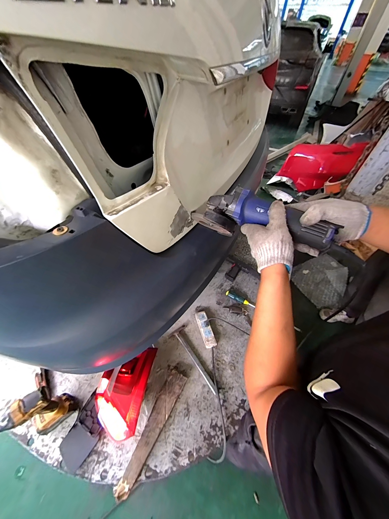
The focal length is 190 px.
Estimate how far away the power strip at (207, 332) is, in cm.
93.8
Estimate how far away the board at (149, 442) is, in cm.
71.0
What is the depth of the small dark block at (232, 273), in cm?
116.0
